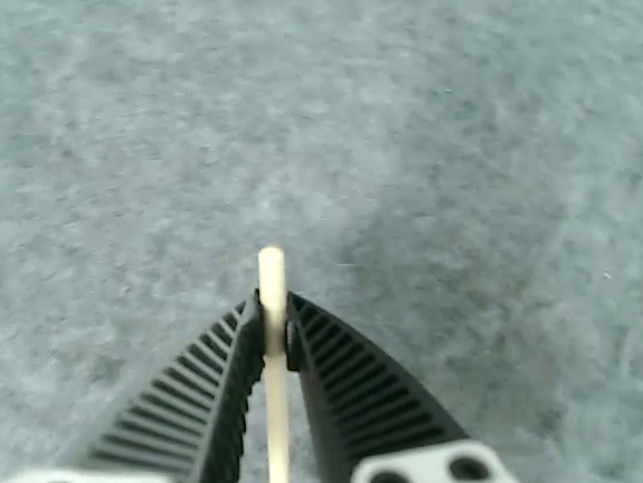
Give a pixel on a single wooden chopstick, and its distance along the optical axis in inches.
column 272, row 273, 5.0 inches
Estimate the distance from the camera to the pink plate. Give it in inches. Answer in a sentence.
There isn't a pink plate in this view.
